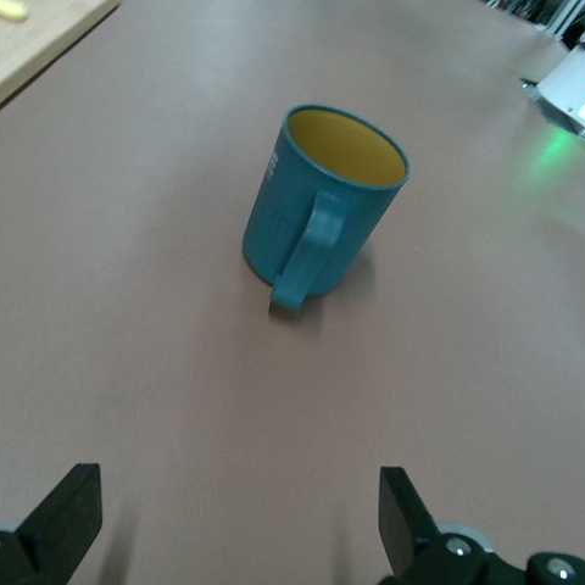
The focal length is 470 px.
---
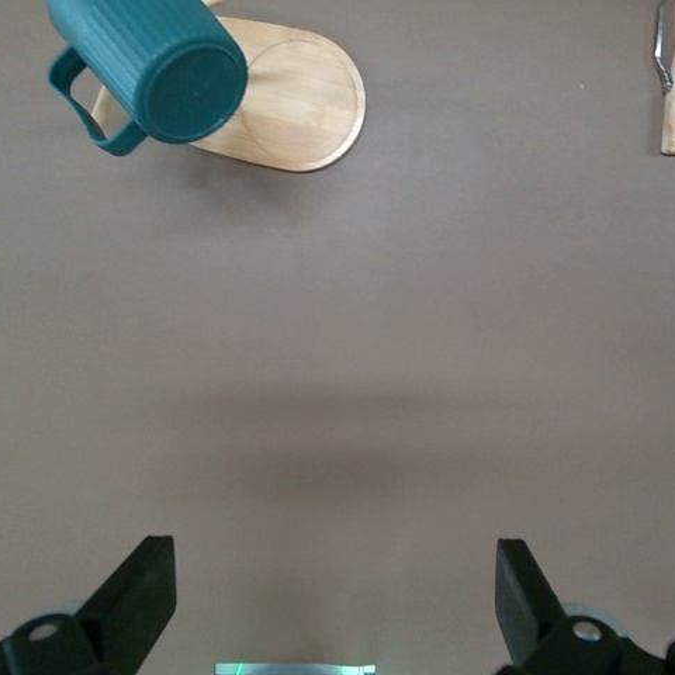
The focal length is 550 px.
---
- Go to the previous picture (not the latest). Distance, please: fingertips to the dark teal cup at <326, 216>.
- 14.1 centimetres.
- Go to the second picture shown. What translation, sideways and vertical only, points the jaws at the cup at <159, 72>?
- 10.8 centimetres to the left and 20.0 centimetres up.
